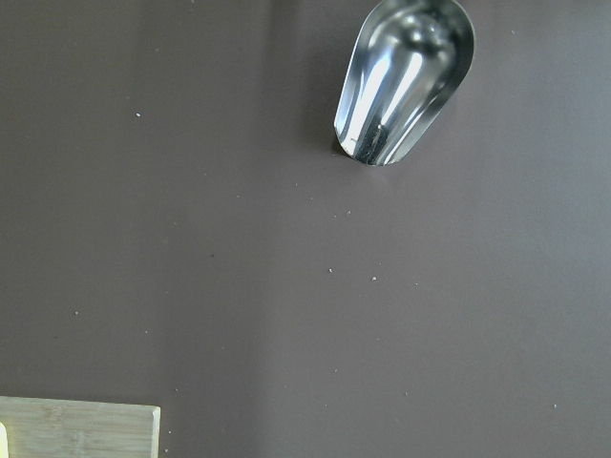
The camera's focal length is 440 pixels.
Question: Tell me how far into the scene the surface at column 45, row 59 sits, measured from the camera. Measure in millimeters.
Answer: roughly 411 mm

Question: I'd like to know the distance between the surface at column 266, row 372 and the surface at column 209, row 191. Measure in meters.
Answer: roughly 0.169 m

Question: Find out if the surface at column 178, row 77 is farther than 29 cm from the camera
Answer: yes

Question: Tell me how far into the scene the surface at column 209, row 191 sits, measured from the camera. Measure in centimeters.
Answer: roughly 40.1 cm

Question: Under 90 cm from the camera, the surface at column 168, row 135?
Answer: yes

